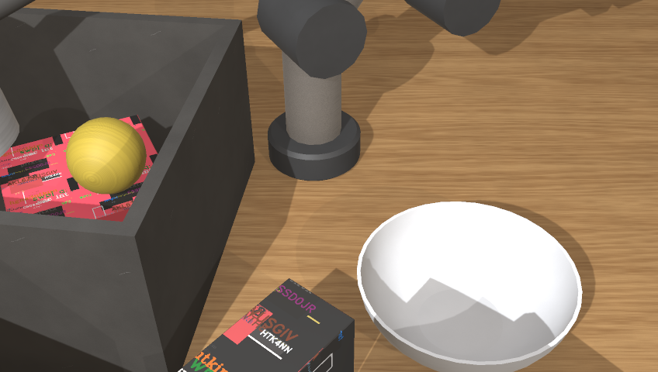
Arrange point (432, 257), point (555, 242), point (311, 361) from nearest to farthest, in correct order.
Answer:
1. point (311, 361)
2. point (555, 242)
3. point (432, 257)

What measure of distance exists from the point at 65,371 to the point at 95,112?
0.990ft

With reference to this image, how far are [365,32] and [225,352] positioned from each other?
33.7 centimetres

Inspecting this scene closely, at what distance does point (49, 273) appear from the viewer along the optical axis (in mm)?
505

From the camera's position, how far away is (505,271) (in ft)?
2.138

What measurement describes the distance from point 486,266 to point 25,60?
1.640ft

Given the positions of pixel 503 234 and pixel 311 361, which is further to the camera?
pixel 503 234

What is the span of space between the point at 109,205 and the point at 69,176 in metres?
0.061

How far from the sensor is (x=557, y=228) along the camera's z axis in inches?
28.35

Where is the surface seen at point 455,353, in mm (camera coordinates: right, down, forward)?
(103, 136, 601)

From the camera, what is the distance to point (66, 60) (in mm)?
741

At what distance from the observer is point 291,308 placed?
0.548 m

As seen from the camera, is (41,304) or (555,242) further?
(555,242)

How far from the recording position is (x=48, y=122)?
79.6cm

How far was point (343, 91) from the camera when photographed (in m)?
0.914

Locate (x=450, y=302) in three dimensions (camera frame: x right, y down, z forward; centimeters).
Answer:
(10.6, 10.2, 64.3)

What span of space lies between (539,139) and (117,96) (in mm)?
463

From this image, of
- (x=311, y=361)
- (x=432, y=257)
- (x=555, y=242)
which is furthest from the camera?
(x=432, y=257)

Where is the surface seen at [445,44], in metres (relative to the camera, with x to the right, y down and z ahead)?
(0.159, -0.193, 1.003)

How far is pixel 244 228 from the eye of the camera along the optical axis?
2.378ft

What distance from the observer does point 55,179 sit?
667 mm

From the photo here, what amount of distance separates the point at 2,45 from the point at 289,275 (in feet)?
1.224
